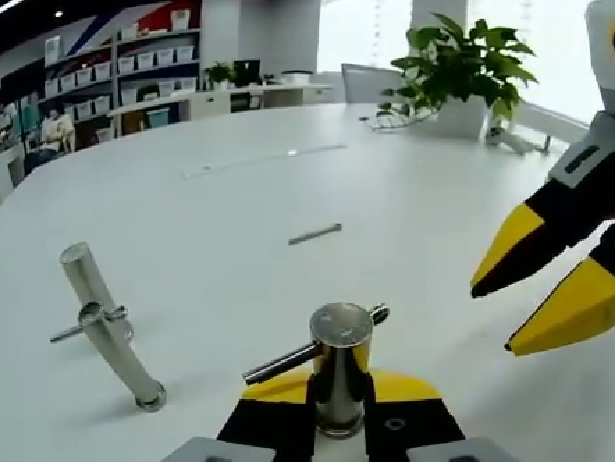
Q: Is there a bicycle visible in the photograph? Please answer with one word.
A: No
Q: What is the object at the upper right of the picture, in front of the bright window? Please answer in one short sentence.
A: It is a leafy green potted plant.
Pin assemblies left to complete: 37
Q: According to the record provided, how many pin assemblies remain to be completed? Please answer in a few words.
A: 37 pin assemblies
Q: Guess how far the upright metal pin seen at <340, 361> is from the lens.
A: The range from the camera to the upright metal pin seen at <340, 361> is 8.5 centimetres.
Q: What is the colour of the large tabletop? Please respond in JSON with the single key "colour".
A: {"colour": "white"}
Q: Distance of the surface at <170, 423> from the lens?
A: The surface at <170, 423> appears at a camera distance of 10.9 centimetres.
Q: I'd like the distance from the camera to the loose cotter pin seen at <315, 234>.
A: From the viewpoint of this photo, the loose cotter pin seen at <315, 234> is 25.5 centimetres away.
Q: If I'm looking through this camera, how far away is the surface at <206, 84>?
A: The camera depth at the surface at <206, 84> is 304.0 centimetres.
